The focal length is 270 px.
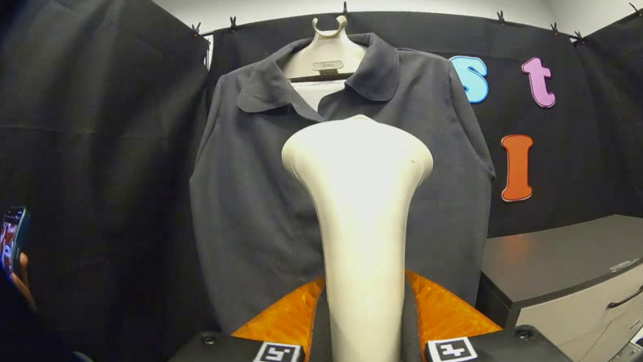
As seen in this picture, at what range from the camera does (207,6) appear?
1.64m

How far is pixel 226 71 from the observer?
3.841 ft

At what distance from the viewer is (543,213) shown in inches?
35.66

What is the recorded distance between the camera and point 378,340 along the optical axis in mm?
92

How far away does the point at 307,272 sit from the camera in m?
0.35

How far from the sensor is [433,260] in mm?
321

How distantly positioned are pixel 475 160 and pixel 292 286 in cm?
33.2

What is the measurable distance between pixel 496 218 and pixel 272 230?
995 mm

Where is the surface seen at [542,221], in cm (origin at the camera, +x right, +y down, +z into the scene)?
(98.3, 23.6, 90.7)

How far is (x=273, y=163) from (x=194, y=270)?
0.84 meters

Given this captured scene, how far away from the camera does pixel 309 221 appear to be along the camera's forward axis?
362 millimetres

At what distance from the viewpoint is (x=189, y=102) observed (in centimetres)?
104.1

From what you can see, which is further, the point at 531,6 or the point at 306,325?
the point at 531,6

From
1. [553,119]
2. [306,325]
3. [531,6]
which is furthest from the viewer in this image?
[531,6]

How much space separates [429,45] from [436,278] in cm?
113.4

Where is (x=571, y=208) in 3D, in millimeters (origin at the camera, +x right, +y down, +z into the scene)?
(1169, 181, 865)

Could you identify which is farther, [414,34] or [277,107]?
[414,34]

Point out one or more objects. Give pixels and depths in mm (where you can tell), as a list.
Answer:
- grey cabinet (586, 276)
- cream hanger (328, 55)
- phone (11, 236)
- cream garment steamer (360, 244): 119 mm
- dark grey collared shirt (252, 187): 376 mm
